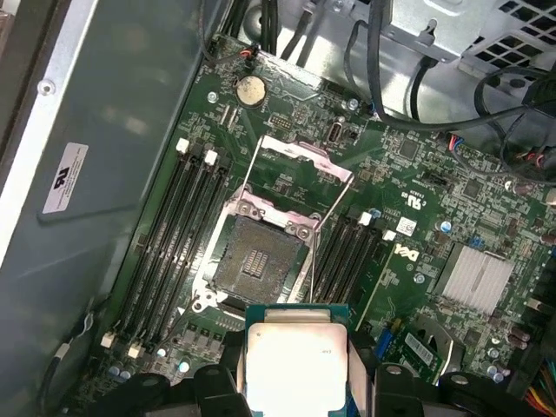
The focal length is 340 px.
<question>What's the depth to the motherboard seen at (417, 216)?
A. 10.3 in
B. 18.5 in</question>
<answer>A.</answer>
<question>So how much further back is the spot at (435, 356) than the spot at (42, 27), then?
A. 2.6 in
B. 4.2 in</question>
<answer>B.</answer>
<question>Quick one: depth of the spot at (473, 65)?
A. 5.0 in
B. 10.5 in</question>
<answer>B.</answer>
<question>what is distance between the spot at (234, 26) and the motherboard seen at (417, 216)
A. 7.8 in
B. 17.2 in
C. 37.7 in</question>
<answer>A.</answer>
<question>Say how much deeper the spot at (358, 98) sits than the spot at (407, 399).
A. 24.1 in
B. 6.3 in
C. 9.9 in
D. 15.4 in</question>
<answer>B.</answer>
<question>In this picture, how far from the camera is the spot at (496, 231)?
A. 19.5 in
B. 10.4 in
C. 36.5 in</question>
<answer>B.</answer>
